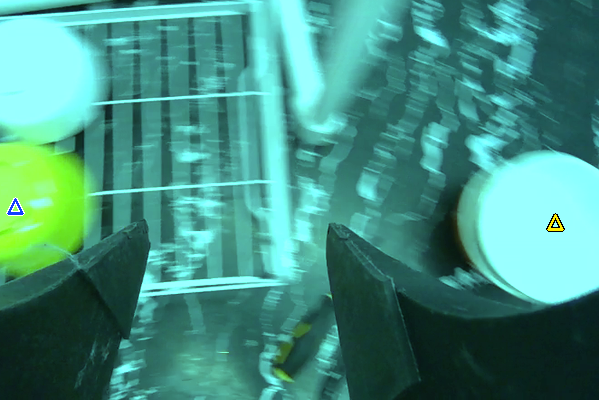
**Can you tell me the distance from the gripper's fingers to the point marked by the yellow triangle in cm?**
about 29.9 cm

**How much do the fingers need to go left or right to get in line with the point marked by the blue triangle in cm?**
left: 16.9 cm

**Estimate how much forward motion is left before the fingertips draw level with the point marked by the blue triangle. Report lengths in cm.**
about 9.4 cm

